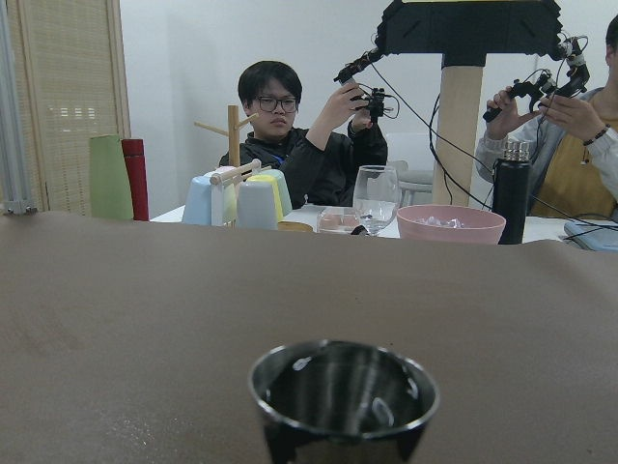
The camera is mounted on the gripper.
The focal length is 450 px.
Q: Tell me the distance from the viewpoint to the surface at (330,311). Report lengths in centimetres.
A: 42.1 centimetres
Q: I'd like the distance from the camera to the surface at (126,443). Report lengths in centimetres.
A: 25.2 centimetres
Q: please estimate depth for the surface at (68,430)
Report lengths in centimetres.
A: 26.1 centimetres
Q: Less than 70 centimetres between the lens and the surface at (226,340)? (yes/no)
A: Yes
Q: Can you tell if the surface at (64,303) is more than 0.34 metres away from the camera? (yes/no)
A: Yes
